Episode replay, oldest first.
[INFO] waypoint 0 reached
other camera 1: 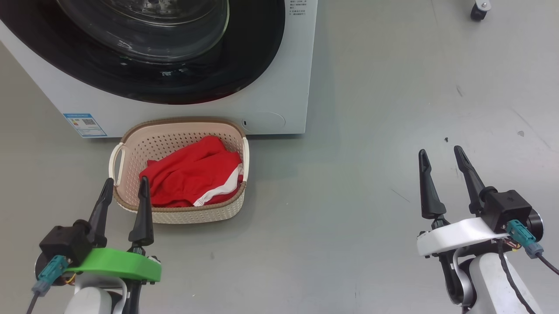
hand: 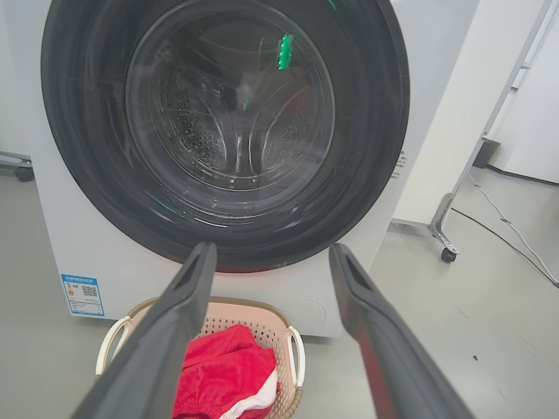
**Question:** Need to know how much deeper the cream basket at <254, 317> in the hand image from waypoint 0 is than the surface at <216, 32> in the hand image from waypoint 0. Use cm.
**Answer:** 11.6

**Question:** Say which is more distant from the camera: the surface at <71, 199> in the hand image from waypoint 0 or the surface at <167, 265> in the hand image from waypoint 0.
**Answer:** surface at <167, 265> in the hand image from waypoint 0

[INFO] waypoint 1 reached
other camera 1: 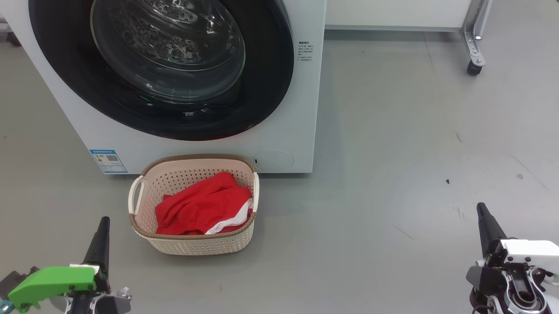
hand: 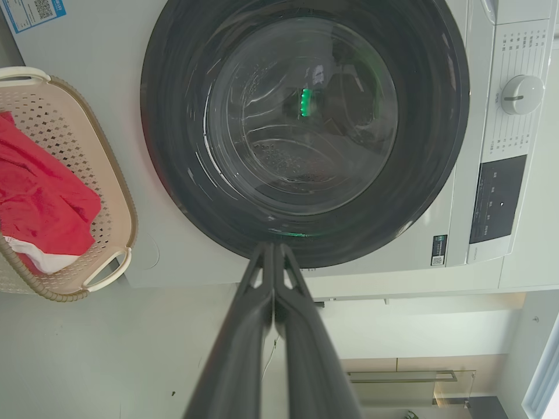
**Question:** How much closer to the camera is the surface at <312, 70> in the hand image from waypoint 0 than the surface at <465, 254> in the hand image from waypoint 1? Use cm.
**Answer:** 14.2

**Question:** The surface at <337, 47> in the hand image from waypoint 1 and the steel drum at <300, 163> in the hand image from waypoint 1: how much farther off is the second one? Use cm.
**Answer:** 8.2

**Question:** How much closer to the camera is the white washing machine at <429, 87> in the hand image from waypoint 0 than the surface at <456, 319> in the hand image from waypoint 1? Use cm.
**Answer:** 234.3

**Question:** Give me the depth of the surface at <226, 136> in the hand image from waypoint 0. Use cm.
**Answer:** 43.5

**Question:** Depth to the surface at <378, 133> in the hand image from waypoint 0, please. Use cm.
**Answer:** 37.2

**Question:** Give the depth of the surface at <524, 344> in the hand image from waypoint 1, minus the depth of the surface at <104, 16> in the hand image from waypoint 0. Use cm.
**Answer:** 221.5

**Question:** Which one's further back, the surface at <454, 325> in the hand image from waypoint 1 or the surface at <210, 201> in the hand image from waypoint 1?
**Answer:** surface at <454, 325> in the hand image from waypoint 1

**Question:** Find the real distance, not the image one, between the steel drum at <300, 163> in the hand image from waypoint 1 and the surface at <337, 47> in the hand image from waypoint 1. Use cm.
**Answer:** 17.5

